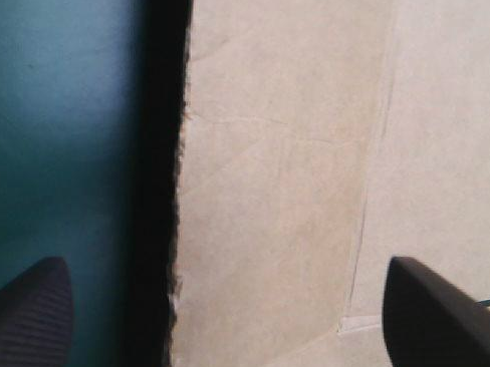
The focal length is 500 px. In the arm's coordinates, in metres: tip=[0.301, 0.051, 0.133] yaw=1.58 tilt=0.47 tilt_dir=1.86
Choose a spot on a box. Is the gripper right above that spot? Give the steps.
Box: pixel (282, 148)
Going straight down, the gripper lands at: (155, 218)
Offset right in the picture ≈ 0.050 m
Offset up in the picture ≈ 0.020 m
Picture right, in the arm's axes = (cos(yaw), sin(yaw)) = (cos(1.58), sin(1.58)) = (-0.009, 1.000)
Picture up, in the arm's axes = (-sin(yaw), cos(yaw)) = (-1.000, -0.009)
Move = offset right × picture right + offset up × picture up = 0.050 × (-0.009, 1.000) + 0.020 × (-1.000, -0.009) = (-0.020, 0.050) m
New position = tip + move = (0.301, 0.051) + (-0.020, 0.050) = (0.281, 0.101) m
Distance to move = √((-0.020)² + 0.050²) = 0.054 m
Lined up (within 0.02 m)? 0.054 ≥ 0.02, so no
